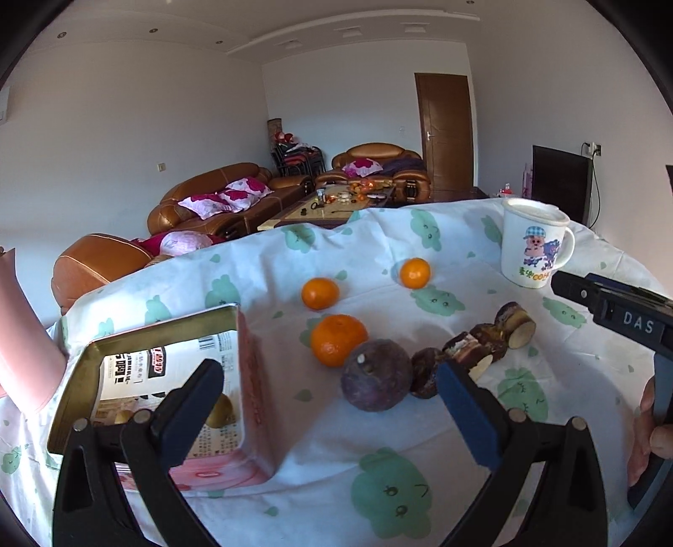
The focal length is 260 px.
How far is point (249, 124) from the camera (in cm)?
336.8
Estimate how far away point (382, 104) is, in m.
3.332
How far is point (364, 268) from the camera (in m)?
0.308
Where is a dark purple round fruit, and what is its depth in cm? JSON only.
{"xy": [377, 369], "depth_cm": 14.8}
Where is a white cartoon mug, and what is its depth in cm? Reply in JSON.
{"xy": [538, 240], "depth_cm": 21.8}
